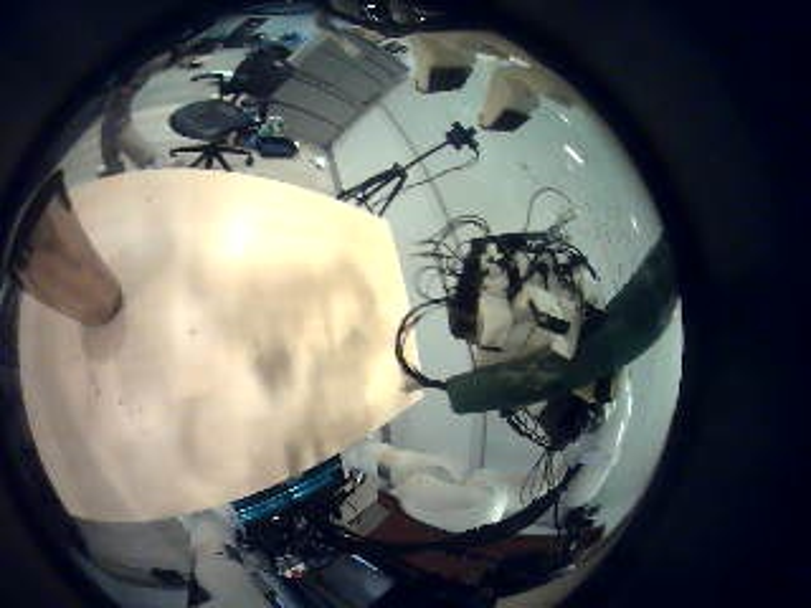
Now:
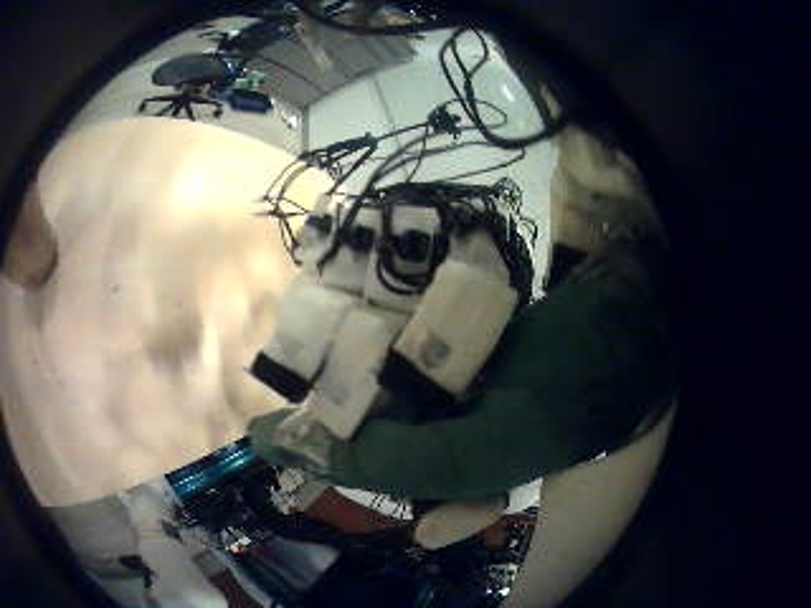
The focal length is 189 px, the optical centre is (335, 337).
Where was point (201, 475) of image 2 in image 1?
[268, 502]
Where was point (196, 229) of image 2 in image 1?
[264, 275]
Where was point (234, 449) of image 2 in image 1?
[302, 478]
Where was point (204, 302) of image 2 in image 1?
[278, 340]
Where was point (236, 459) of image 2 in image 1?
[303, 488]
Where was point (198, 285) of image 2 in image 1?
[272, 325]
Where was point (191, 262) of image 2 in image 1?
[263, 304]
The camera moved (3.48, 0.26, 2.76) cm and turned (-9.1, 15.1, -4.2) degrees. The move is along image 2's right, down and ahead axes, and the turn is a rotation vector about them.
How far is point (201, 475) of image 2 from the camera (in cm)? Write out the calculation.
Same point in image 1: (268, 502)
Lens distortion: too large to triangulate
Depth ≈ 33.7 cm
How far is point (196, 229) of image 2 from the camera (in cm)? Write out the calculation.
Same point in image 1: (264, 275)
Lens distortion: too large to triangulate
Depth ≈ 28.5 cm
